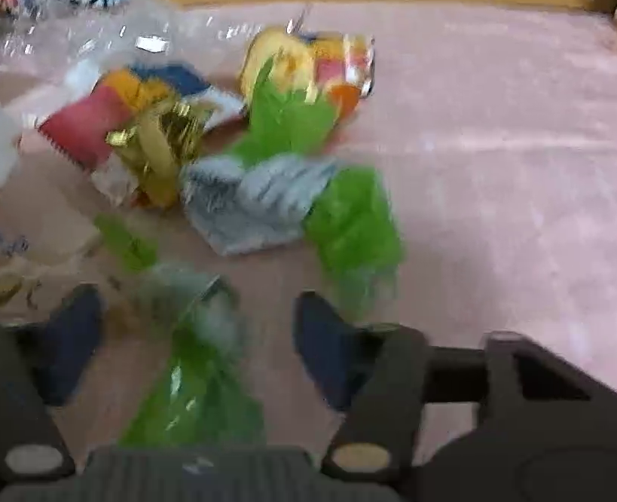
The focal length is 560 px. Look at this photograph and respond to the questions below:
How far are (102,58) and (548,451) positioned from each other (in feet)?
0.955

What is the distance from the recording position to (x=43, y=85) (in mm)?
352

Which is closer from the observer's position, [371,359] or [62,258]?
[371,359]

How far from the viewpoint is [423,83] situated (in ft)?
1.080

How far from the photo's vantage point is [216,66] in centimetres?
35.9

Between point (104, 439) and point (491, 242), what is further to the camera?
point (491, 242)

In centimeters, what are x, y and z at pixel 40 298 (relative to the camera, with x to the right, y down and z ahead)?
(-9.9, 2.0, 19.3)

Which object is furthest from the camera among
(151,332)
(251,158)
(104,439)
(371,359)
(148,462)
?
(251,158)

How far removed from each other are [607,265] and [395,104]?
155 mm

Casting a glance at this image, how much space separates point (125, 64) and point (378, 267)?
19.2cm

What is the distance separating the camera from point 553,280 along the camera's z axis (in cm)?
20.0

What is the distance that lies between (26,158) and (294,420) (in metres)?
0.213

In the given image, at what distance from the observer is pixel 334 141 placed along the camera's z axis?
0.913ft

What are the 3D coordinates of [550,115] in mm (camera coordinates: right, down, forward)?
(142, -72, 297)

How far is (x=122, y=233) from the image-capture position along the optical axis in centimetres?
21.9

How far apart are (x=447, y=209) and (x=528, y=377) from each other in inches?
6.16

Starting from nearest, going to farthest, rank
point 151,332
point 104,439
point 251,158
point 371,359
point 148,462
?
1. point 148,462
2. point 371,359
3. point 104,439
4. point 151,332
5. point 251,158

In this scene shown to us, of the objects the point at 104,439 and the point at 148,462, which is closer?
the point at 148,462

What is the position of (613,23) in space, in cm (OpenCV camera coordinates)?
(28.7, -18.7, 42.6)

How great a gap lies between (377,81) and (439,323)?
19.2 cm

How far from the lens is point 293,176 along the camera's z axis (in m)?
0.192

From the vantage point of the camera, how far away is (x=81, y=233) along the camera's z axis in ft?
0.733

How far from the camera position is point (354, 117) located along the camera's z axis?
29.7cm
